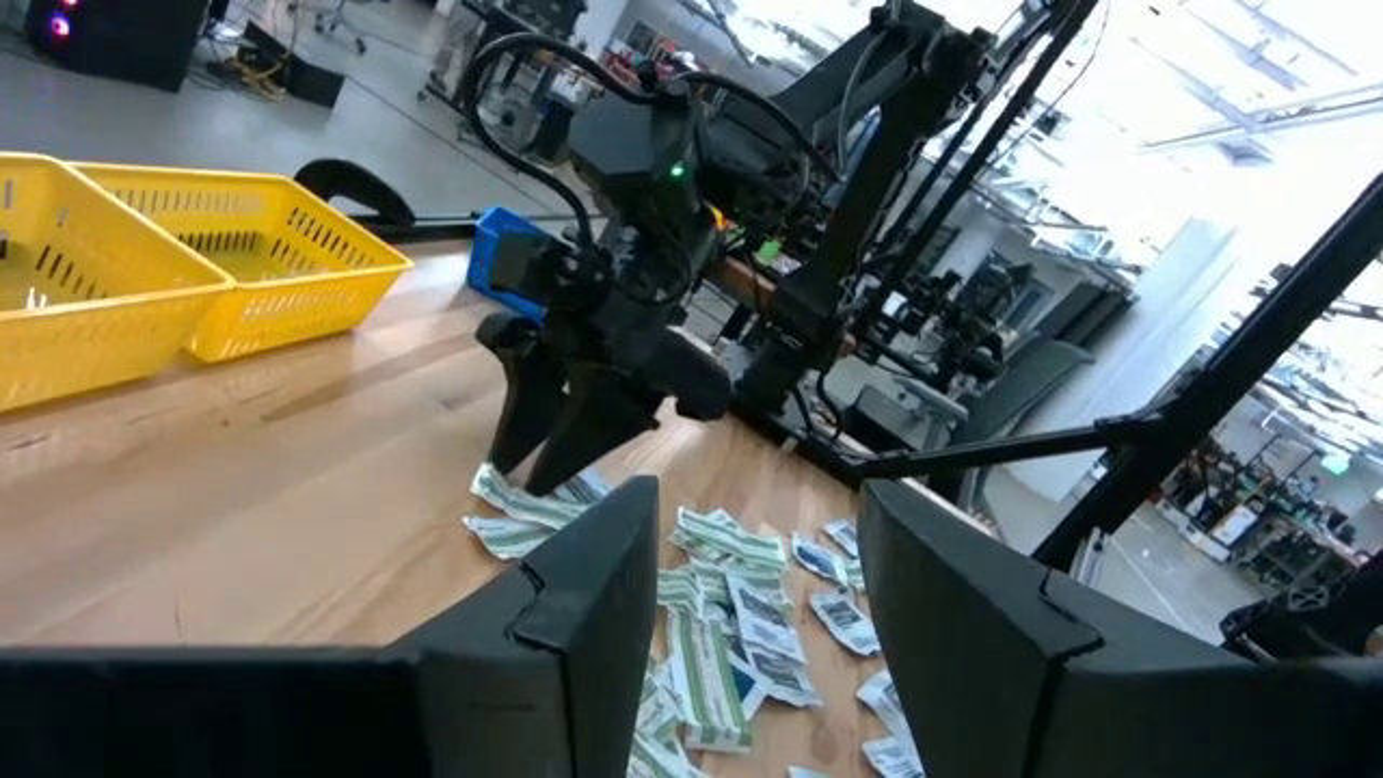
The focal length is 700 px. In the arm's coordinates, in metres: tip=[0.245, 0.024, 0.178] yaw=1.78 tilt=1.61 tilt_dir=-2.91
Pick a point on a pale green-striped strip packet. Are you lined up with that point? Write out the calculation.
Pale green-striped strip packet: at (703, 677)
Where the gripper would land, going straight down: below the picture
Gap right in the picture ~ 0.097 m
Gap up in the picture ~ 0.201 m
Picture right, in the arm's axes = (cos(yaw), sin(yaw)) = (cos(1.78), sin(1.78)) = (-0.208, 0.978)
Picture up, in the arm's axes = (-sin(yaw), cos(yaw)) = (-0.978, -0.208)
Move = gap right * picture right + gap up * picture up = 0.097 * (-0.208, 0.978) + 0.201 * (-0.978, -0.208) = (-0.217, 0.053) m
Target = tip + move = (0.245, 0.024) + (-0.217, 0.053) = (0.028, 0.077) m
Length of the move = sqrt((-0.217)**2 + 0.053**2) = 0.223 m
Lined up (within 0.02 m)? 0.223 >= 0.02, so no
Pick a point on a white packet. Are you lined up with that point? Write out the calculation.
White packet: at (848, 623)
Where the gripper would land, going straight down: below the picture
Gap right in the picture ~ 0.215 m
Gap up in the picture ~ 0.328 m
Picture right, in the arm's axes = (cos(yaw), sin(yaw)) = (cos(1.78), sin(1.78)) = (-0.208, 0.978)
Picture up, in the arm's axes = (-sin(yaw), cos(yaw)) = (-0.978, -0.208)
Move = gap right * picture right + gap up * picture up = 0.215 * (-0.208, 0.978) + 0.328 * (-0.978, -0.208) = (-0.366, 0.142) m
Target = tip + move = (0.245, 0.024) + (-0.366, 0.142) = (-0.121, 0.166) m
Length of the move = sqrt((-0.366)**2 + 0.142**2) = 0.393 m
Lined up (within 0.02 m)? 0.393 >= 0.02, so no
